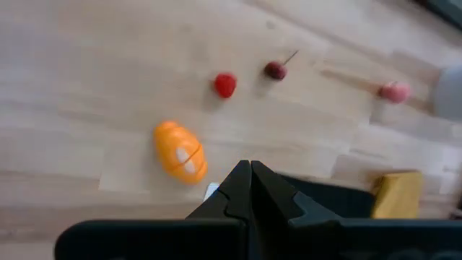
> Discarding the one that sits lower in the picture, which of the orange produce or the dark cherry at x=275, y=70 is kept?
the dark cherry
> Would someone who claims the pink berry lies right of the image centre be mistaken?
no
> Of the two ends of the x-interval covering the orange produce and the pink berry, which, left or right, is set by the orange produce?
left
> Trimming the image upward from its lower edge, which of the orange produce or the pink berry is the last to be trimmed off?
the pink berry
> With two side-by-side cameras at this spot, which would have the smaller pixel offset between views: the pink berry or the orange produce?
the pink berry
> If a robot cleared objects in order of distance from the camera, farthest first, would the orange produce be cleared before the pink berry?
no
